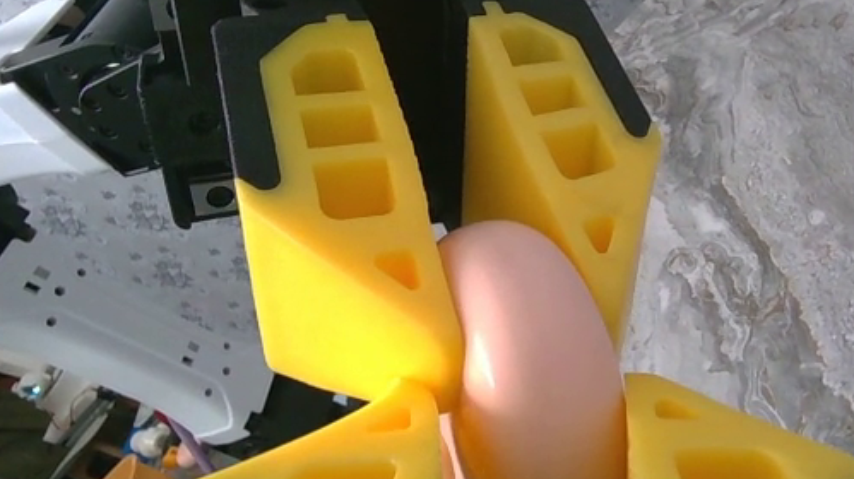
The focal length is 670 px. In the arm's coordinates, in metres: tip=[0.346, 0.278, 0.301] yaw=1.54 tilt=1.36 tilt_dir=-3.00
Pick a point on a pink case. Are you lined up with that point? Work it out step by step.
Pink case: at (534, 409)
Spot straight below the gripper: (533, 416)
Error right in the image: about 0.009 m
Error up in the image: about -0.008 m
Image right, in the arm's axes = (cos(yaw), sin(yaw)) = (cos(1.54), sin(1.54)) = (0.031, 1.000)
Image up, in the arm's axes = (-sin(yaw), cos(yaw)) = (-1.000, 0.031)
Move = error right * image right + error up * image up = 0.009 * (0.031, 1.000) + (-0.008) * (-1.000, 0.031) = (0.008, 0.009) m
Target = tip + move = (0.346, 0.278) + (0.008, 0.009) = (0.354, 0.287) m
Length of the move = sqrt(0.008^2 + 0.009^2) = 0.012 m
Lined up (within 0.02 m)? 0.012 < 0.02, so yes
